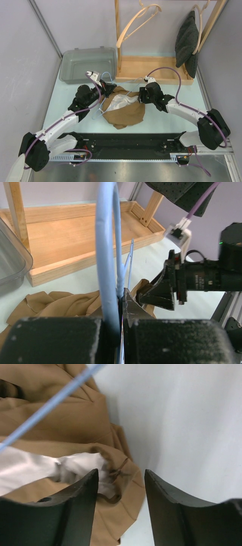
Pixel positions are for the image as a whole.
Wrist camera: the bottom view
**Along the approach axis, how far is the skirt seen at <75, 424> ahead of the jaws (centimetres)? Roughly is fine.**
Estimated 7 centimeters.

**How much lateral travel brings the tool tip in line with the skirt seen at <75, 424> (centimetres)? Roughly is fine.**
6 centimeters to the left to line up with the skirt seen at <75, 424>.

